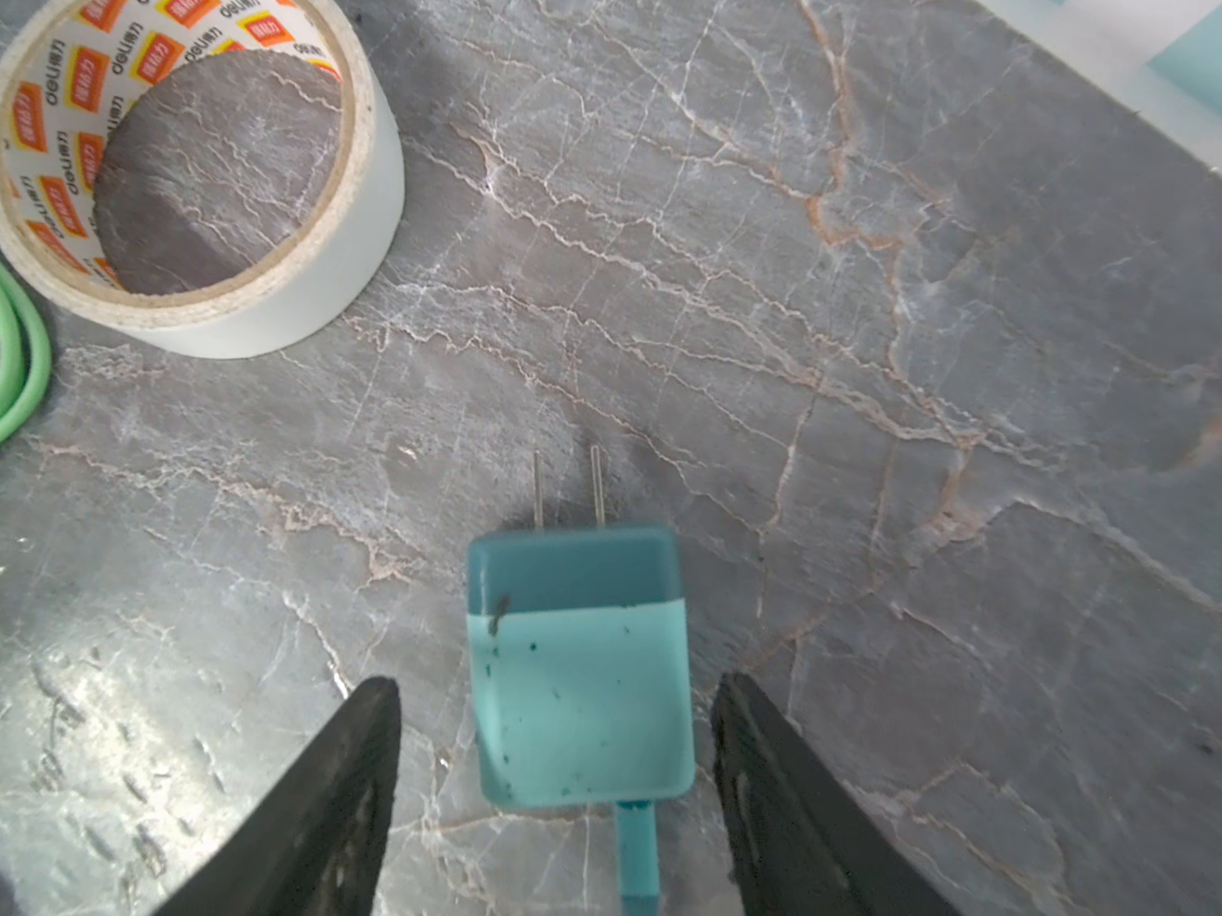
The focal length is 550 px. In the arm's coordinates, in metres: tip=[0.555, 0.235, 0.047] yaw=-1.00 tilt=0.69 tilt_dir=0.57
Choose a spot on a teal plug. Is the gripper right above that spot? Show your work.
Teal plug: pixel (579, 682)
Going straight down, the gripper lands at: (561, 709)
Gap right in the picture: about 0.003 m
Gap up in the picture: about 0.004 m
Picture right, in the arm's axes = (cos(yaw), sin(yaw)) = (cos(-1.00), sin(-1.00)) = (0.540, -0.841)
Picture up, in the arm's axes = (-sin(yaw), cos(yaw)) = (0.841, 0.540)
Move = gap right * picture right + gap up * picture up = 0.003 * (0.540, -0.841) + 0.004 * (0.841, 0.540) = (0.005, 0.000) m
Goal = tip + move = (0.555, 0.235) + (0.005, 0.000) = (0.560, 0.235) m
Distance to move = sqrt(0.005^2 + 0.000^2) = 0.005 m
Lined up (within 0.02 m)? 0.005 < 0.02, so yes
